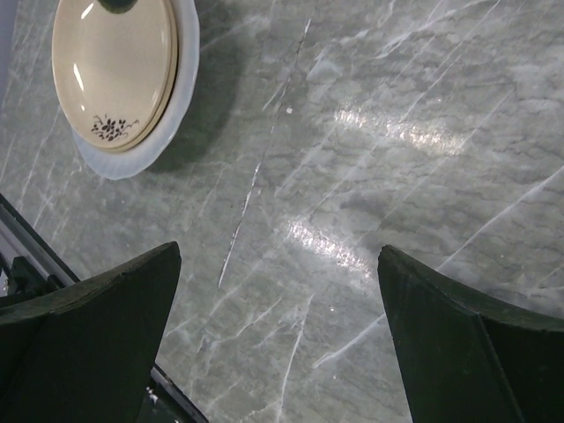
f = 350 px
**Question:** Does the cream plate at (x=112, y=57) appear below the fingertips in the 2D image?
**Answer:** no

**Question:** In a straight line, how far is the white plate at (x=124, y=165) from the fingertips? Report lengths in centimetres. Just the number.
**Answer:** 19.4

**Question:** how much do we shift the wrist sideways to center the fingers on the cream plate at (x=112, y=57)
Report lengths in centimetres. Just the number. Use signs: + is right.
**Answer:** -14.8

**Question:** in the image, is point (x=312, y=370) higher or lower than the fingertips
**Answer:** lower

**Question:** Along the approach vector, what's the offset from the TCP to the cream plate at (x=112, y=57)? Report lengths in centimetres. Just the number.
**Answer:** 20.7

